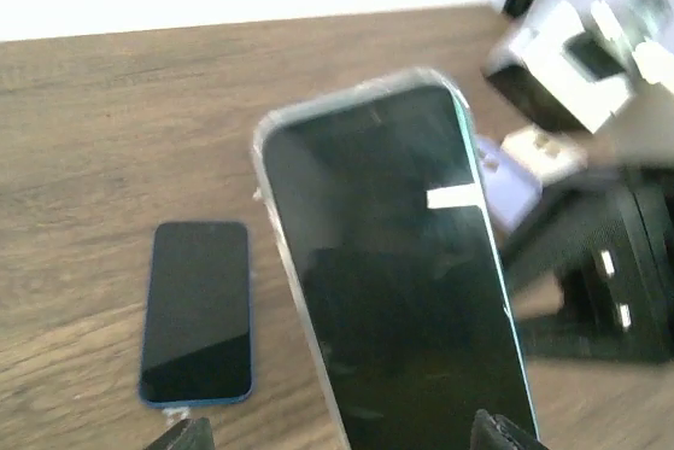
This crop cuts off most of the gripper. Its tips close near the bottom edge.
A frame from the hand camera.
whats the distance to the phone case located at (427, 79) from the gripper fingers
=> 12.1 centimetres
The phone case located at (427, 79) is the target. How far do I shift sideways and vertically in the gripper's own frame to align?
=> 2.9 centimetres to the right, then 6.4 centimetres up
